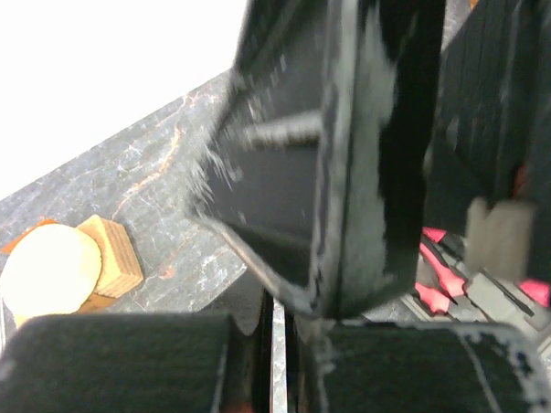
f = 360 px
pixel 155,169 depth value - 54.1 centimeters
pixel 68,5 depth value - 43.7 centimeters
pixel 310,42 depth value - 6.5 centimeters
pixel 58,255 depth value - 41.9 centimeters
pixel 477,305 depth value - 34.6 centimeters
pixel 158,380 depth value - 3.0 centimeters
